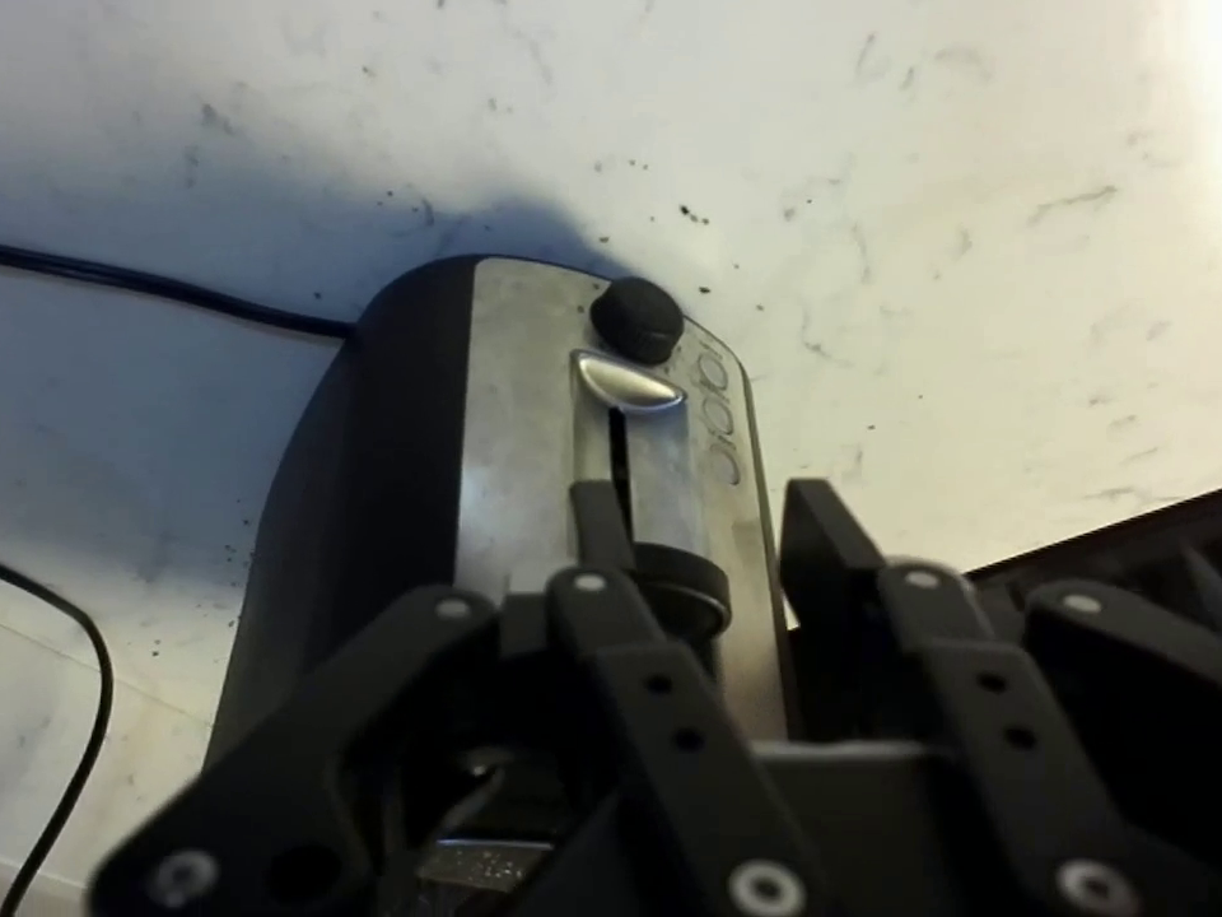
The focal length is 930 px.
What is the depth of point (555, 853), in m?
0.085
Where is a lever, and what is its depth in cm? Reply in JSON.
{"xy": [695, 578], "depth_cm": 22.0}
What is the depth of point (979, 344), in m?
0.346
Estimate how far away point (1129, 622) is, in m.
0.116
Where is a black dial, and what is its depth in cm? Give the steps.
Pixel: (637, 320)
Opposite edges: (597, 297), (678, 342)
Size in pixels = √((678 − 597)² + (342 − 297)²) = 93 px
Physical size ≈ 2.8 cm
Distance from the camera = focal length × physical size / size in pixels = 930 × 2.8 / 93 = 28.0 cm
